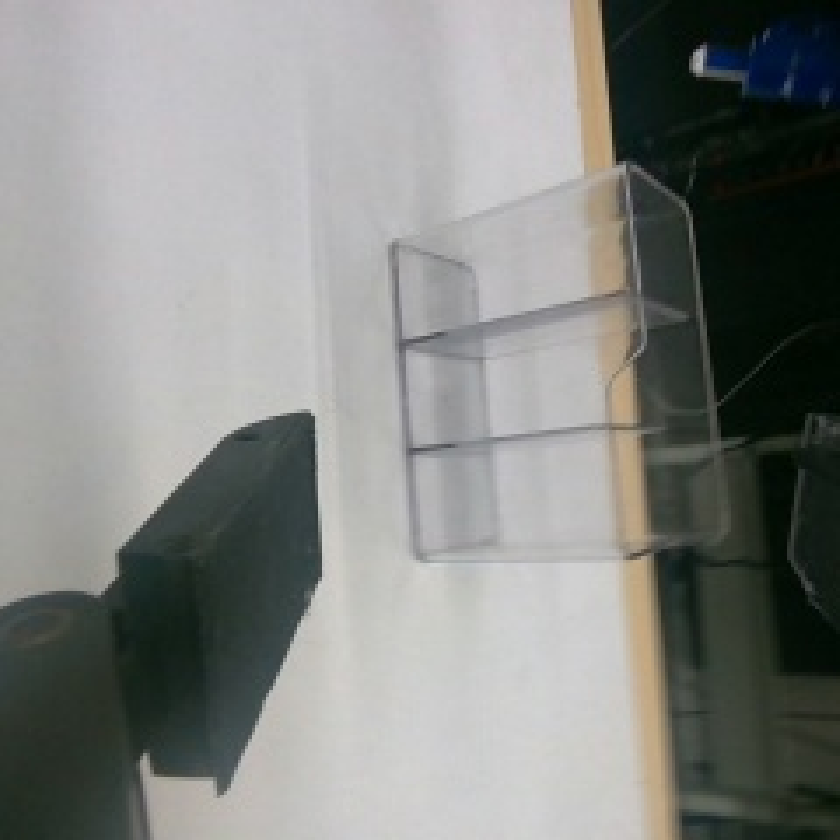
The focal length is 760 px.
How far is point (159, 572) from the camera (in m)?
0.063
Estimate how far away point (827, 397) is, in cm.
164.4
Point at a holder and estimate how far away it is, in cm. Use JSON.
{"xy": [544, 383], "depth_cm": 25.6}
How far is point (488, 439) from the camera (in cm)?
27.0
